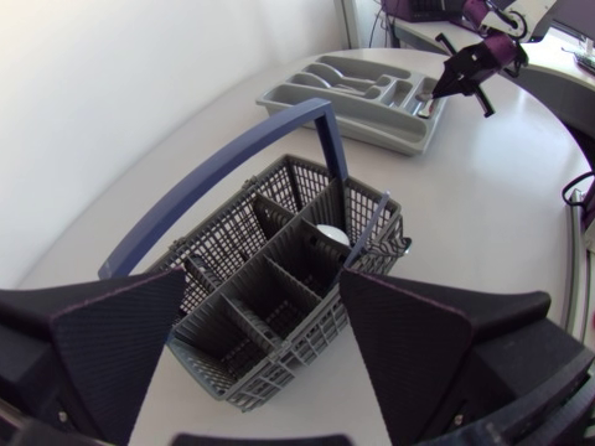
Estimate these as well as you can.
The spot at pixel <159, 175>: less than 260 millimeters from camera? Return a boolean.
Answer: False
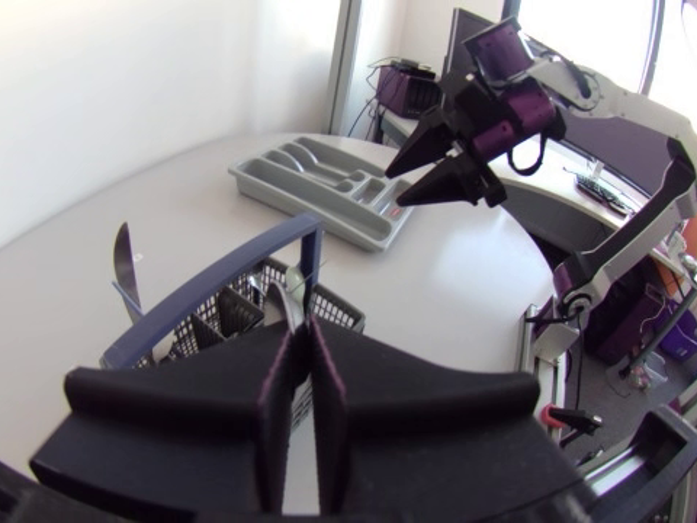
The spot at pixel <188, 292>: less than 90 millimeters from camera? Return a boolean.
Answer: False
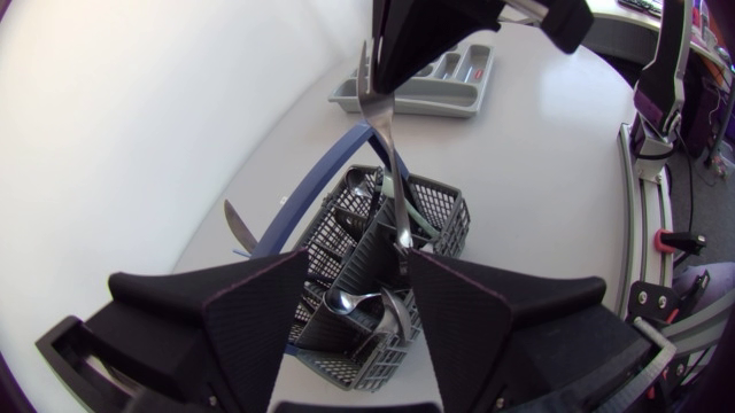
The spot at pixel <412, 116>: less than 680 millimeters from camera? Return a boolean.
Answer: True
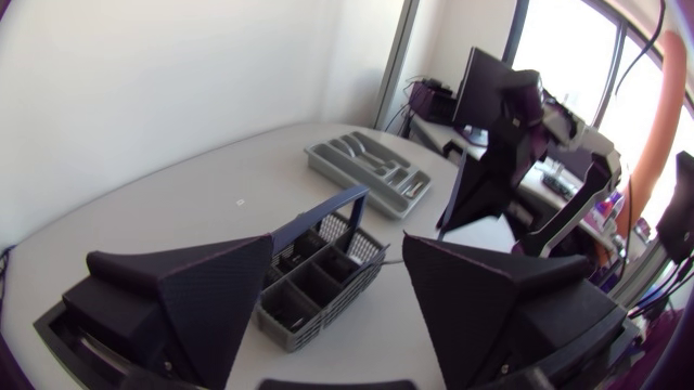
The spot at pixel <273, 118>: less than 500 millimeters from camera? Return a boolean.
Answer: False
